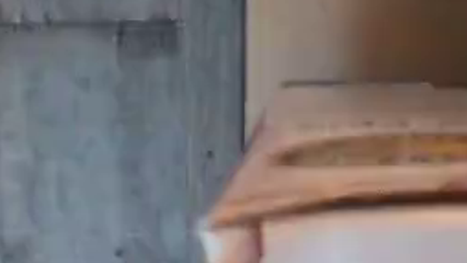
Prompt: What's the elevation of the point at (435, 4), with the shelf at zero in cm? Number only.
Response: 0.0

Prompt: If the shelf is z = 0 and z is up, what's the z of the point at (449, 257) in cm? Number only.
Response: 20.1

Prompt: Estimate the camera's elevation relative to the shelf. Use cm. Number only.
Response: 30.6

